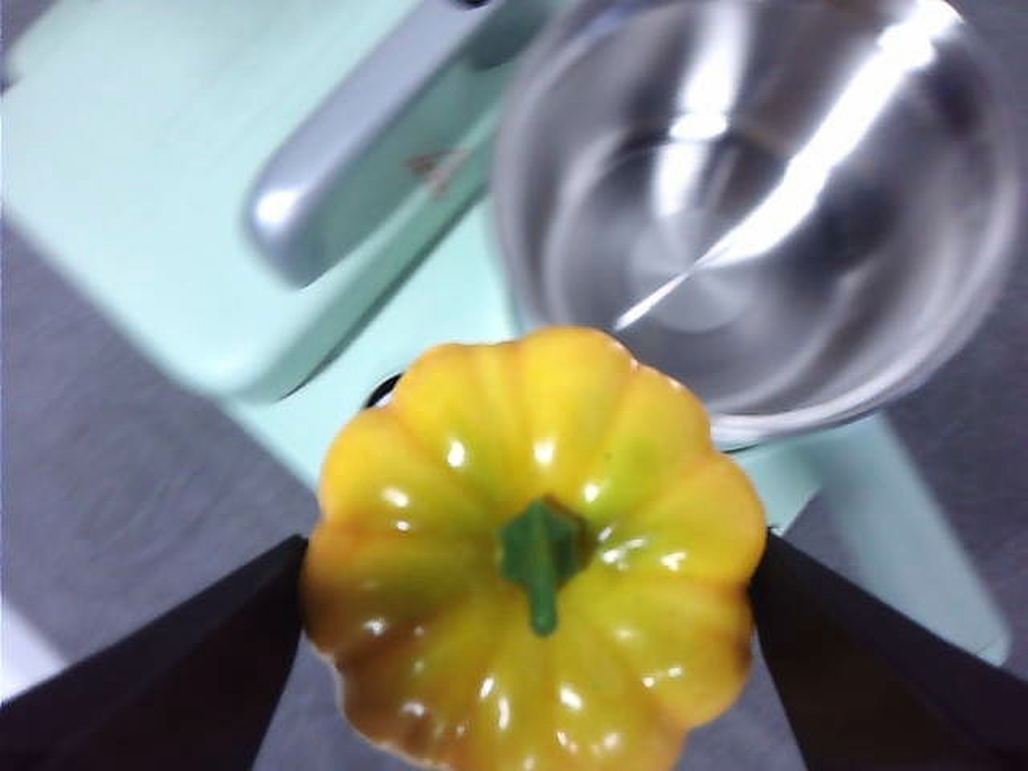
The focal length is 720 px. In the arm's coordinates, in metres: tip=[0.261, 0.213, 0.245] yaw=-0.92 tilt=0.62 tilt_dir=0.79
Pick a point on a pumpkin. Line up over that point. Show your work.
Pumpkin: pixel (537, 545)
Where the gripper would land: (532, 557)
Error right in the picture ≈ 0.003 m
Error up in the picture ≈ 0.001 m
Picture right, in the arm's axes = (cos(yaw), sin(yaw)) = (cos(-0.92), sin(-0.92)) = (0.606, -0.796)
Picture up, in the arm's axes = (-sin(yaw), cos(yaw)) = (0.796, 0.606)
Move = error right · picture right + error up · picture up = 0.003 · (0.606, -0.796) + 0.001 · (0.796, 0.606) = (0.003, -0.002) m
Target = tip + move = (0.261, 0.213) + (0.003, -0.002) = (0.264, 0.211) m
Distance to move = √(0.003² + (-0.002)²) = 0.004 m
Lined up already (within 0.02 m)? 0.004 < 0.02, so yes
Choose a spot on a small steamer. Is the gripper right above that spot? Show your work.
Small steamer: pixel (757, 193)
Where the gripper would land: (532, 557)
Error right in the picture ≈ 0.076 m
Error up in the picture ≈ 0.139 m
Picture right, in the arm's axes = (cos(yaw), sin(yaw)) = (cos(-0.92), sin(-0.92)) = (0.606, -0.796)
Picture up, in the arm's axes = (-sin(yaw), cos(yaw)) = (0.796, 0.606)
Move = error right · picture right + error up · picture up = 0.076 · (0.606, -0.796) + 0.139 · (0.796, 0.606) = (0.157, 0.024) m
Target = tip + move = (0.261, 0.213) + (0.157, 0.024) = (0.418, 0.237) m
Distance to move = √(0.157² + 0.024²) = 0.159 m
Lined up (within 0.02 m)? 0.159 ≥ 0.02, so no
